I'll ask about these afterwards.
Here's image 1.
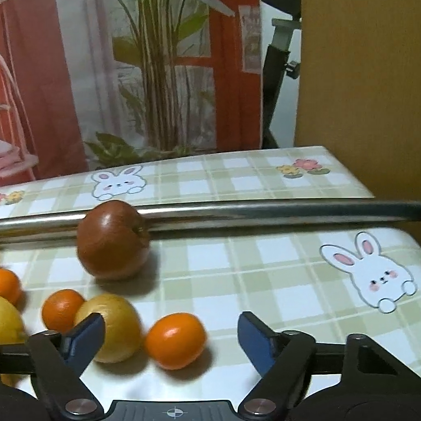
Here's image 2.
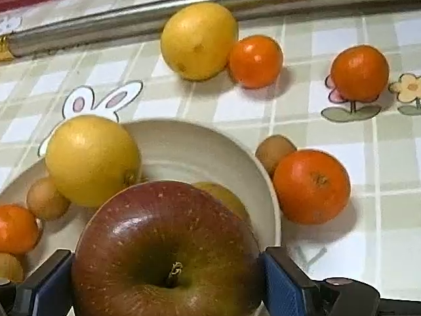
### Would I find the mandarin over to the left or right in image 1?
Left

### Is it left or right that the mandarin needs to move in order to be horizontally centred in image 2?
Left

